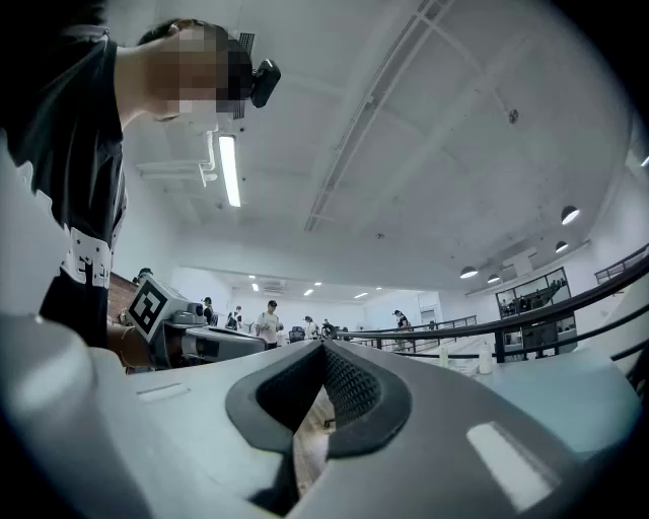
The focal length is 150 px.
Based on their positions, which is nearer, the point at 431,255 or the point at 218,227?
the point at 218,227

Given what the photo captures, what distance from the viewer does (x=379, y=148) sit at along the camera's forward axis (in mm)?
2132

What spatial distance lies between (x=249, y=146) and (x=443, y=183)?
149.76 inches

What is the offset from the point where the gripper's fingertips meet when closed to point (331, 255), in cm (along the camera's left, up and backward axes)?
(-17.6, 26.2, -389.5)

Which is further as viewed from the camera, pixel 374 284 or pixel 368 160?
pixel 374 284

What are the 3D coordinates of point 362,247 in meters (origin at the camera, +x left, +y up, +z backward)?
(-1.090, 0.464, -4.326)

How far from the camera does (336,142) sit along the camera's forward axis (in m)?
1.97

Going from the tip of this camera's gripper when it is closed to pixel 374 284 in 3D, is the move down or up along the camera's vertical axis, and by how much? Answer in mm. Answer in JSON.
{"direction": "down", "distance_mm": 525}

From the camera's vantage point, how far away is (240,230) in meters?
3.48

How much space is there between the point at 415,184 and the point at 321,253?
8.838 ft

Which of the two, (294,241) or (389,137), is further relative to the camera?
(294,241)

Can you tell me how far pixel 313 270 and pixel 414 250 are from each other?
11.788ft

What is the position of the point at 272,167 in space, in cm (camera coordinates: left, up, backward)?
(92.0, 169.4, -236.4)

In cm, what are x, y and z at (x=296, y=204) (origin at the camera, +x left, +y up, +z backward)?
(61.5, 131.2, -321.1)

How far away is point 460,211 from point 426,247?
176.0 centimetres

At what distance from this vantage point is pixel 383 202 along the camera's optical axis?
3.21m

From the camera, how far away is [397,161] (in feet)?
7.64

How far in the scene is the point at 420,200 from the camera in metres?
3.06

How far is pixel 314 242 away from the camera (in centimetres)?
395.5

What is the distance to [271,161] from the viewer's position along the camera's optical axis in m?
2.26

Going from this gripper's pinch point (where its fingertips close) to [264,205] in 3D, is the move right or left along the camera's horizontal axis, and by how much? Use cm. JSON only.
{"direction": "left", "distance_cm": 133.9}

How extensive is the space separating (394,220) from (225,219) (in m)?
4.29

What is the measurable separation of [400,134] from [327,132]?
1.17m

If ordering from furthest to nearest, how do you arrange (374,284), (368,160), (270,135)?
(374,284), (368,160), (270,135)

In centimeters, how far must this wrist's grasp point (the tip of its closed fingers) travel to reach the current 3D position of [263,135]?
279.6

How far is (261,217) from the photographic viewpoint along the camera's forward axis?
351.7 cm

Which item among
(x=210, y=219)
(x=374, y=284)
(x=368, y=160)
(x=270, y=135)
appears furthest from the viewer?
(x=374, y=284)
